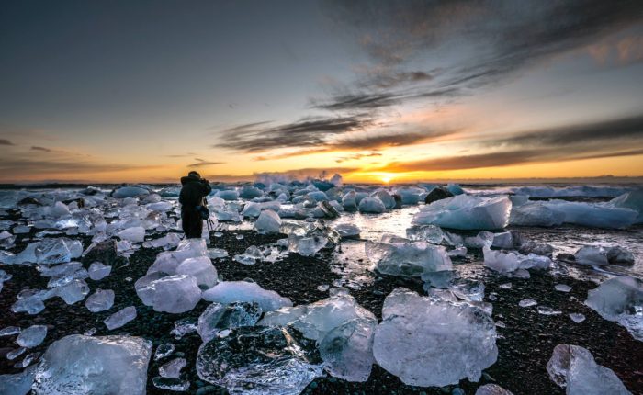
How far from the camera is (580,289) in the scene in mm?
2639

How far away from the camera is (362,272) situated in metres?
3.11

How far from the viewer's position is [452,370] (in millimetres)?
1479

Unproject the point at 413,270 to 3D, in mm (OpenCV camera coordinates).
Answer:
(920, 728, 2893)

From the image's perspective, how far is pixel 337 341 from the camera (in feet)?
5.21

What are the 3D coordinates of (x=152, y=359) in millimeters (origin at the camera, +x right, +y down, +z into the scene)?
(-919, 884, 1583)

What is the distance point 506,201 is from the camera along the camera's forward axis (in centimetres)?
538

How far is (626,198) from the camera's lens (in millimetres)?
6770

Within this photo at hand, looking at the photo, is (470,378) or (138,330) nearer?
(470,378)

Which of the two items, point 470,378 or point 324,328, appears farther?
point 324,328

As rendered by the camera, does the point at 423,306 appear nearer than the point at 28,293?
Yes

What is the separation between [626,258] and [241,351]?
14.3ft

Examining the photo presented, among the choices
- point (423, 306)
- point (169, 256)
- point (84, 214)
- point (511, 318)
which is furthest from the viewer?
point (84, 214)

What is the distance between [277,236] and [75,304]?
3196 millimetres

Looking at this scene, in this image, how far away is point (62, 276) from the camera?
278cm

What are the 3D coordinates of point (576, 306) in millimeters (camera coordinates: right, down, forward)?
(2012, 859, 2291)

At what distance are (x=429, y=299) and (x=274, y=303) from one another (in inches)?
43.9

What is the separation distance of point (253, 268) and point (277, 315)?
1.41 meters

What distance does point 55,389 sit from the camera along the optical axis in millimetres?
1296

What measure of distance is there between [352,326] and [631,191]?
8419 millimetres

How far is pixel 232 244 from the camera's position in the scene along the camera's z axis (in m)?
4.54

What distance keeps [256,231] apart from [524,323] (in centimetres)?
453

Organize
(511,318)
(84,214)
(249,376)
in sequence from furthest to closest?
(84,214) → (511,318) → (249,376)
